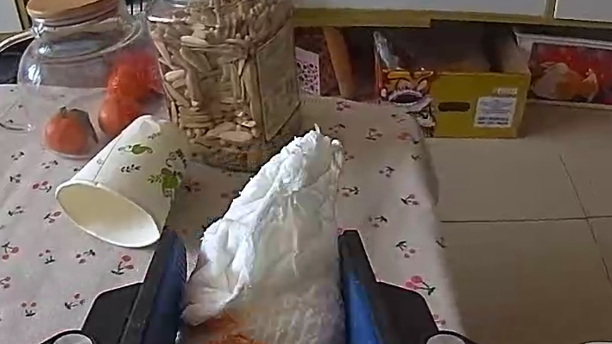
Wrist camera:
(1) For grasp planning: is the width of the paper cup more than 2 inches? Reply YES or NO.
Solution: YES
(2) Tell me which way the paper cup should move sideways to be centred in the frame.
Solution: Right
